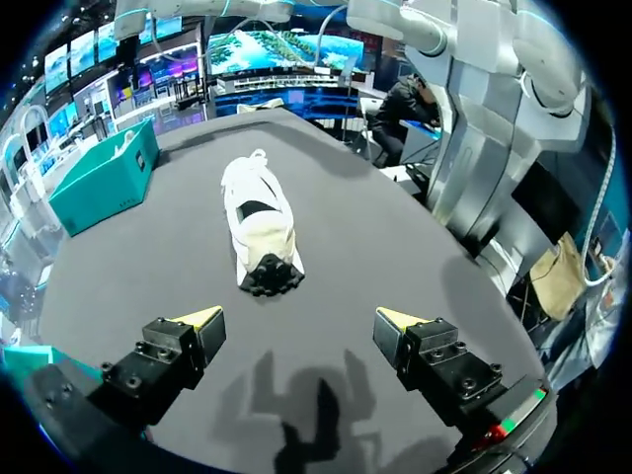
Depth comparison of pixel (336, 168) and pixel (324, 355): the farther is pixel (336, 168).
From the lens, pixel (274, 82) is about 201.4 centimetres away.
Out of pixel (180, 221) and pixel (299, 99), closest to the camera is pixel (180, 221).
